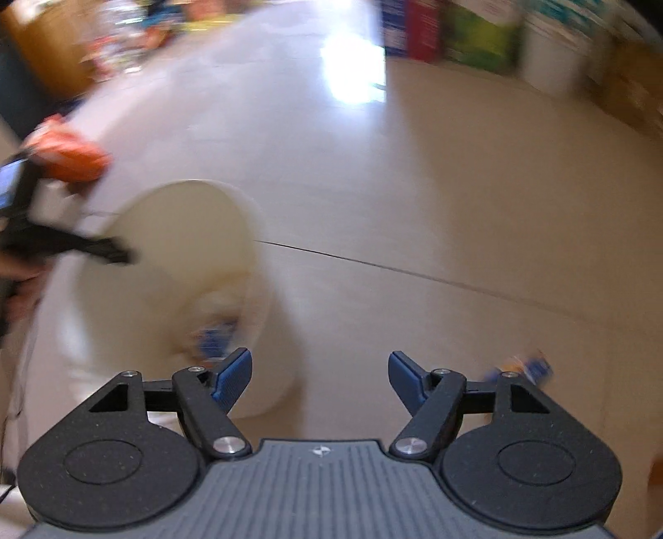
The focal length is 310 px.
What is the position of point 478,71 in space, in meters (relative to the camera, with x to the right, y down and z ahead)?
(0.538, -0.738, 0.799)

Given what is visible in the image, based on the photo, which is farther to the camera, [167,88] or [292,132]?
[167,88]

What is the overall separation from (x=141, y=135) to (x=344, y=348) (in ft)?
3.18

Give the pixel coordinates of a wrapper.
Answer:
[522,367]

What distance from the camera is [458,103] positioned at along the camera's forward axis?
71.2 cm

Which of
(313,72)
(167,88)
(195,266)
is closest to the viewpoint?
(195,266)

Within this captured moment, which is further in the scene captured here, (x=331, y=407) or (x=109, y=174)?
(x=109, y=174)

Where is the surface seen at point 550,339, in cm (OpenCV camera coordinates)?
(38.4, 9.6, 42.2)

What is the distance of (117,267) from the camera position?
1.080 ft

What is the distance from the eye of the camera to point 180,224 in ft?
1.16

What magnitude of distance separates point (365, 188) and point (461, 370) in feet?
1.27

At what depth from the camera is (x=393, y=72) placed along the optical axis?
32.25 inches

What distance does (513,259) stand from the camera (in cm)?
49.5

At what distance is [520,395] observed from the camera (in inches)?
2.95

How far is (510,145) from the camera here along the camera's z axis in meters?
0.62

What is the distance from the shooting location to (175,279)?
0.41 metres

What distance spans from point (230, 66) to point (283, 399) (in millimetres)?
1231

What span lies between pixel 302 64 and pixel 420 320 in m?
0.97
